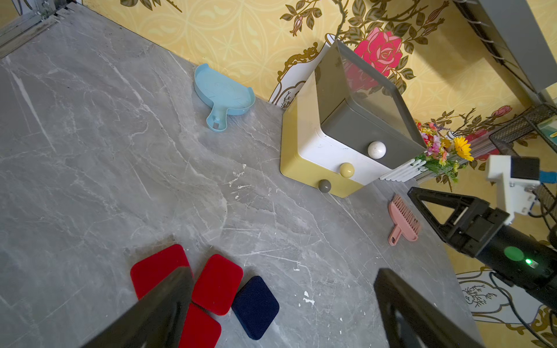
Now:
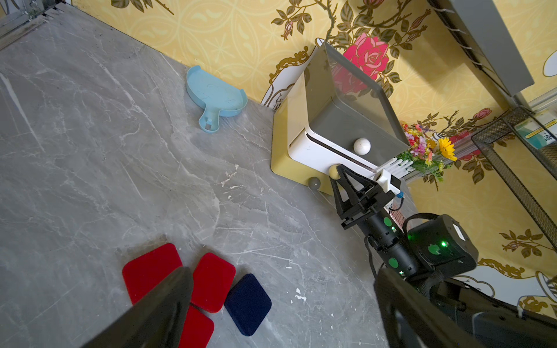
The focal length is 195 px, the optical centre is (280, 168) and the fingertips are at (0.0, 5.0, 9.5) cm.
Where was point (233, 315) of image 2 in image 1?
[240, 317]
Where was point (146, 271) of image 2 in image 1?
[153, 271]
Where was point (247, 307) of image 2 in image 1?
[255, 310]
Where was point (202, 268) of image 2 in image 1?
[209, 269]
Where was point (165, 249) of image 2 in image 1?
[173, 250]
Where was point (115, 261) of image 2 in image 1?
[123, 262]
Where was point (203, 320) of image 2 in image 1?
[210, 323]
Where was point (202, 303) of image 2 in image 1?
[209, 305]
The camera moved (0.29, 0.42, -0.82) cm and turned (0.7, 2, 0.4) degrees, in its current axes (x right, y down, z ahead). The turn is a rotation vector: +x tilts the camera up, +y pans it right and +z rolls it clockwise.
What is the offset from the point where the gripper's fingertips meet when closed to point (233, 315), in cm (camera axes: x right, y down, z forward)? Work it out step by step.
Match in image 1: (240, 317)
Lens distortion: small
Corrected for the turn = (240, 317) rotated by (-0.7, -2, -0.4) degrees = (234, 322)
Disparity in y = 322 - 315 = 7 px, too small to triangulate
Depth by eye ≈ 26.3 cm
Right of the camera ≈ -6.4 cm
Down from the camera ≈ 18.6 cm
Offset = (right, down, depth) - fingertips = (-6.4, 18.6, 26.3) - (0.0, 5.0, 9.5) = (-6.4, 13.6, 16.8) cm
Between the fingers? no
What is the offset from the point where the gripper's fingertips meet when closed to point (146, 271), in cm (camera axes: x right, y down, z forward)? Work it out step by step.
Match in image 1: (153, 271)
Lens distortion: small
Corrected for the turn = (153, 271) rotated by (-0.7, -2, -0.4) degrees = (143, 278)
Disparity in y = 278 - 271 = 7 px, too small to triangulate
Depth by eye ≈ 23.6 cm
Right of the camera ≈ -16.3 cm
Down from the camera ≈ 11.7 cm
Offset = (right, down, depth) - fingertips = (-16.3, 11.7, 23.6) - (0.0, 5.0, 9.5) = (-16.3, 6.7, 14.1) cm
Between the fingers? no
